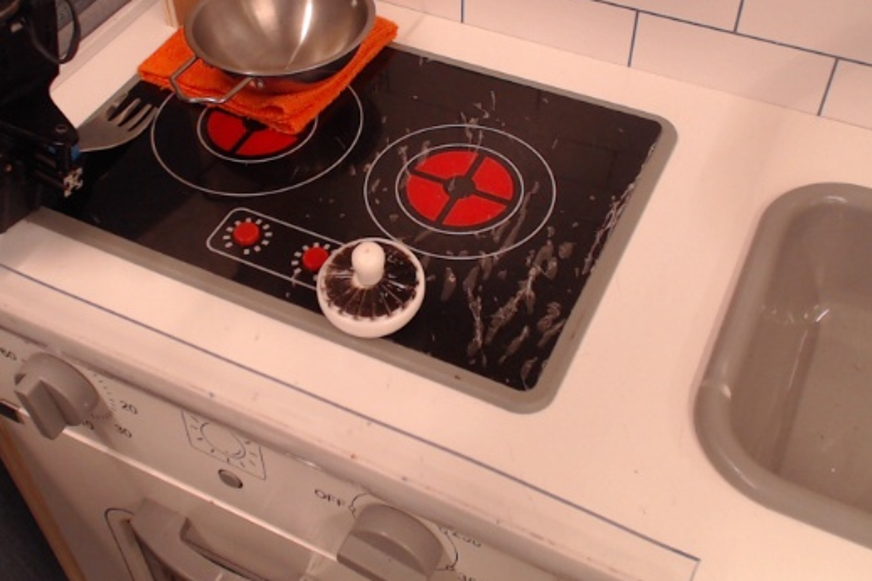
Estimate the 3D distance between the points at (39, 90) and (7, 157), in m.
0.03
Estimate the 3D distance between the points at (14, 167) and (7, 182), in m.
0.007
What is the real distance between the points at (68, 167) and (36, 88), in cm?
3.8
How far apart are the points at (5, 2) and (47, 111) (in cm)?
4.8
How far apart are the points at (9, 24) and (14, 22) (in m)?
0.003
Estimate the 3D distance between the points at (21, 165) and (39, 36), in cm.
5.4
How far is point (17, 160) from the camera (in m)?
0.42
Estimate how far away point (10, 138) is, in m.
0.42
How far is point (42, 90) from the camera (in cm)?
43.0
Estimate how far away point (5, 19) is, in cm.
40.2
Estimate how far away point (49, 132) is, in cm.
41.0
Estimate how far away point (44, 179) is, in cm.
42.5
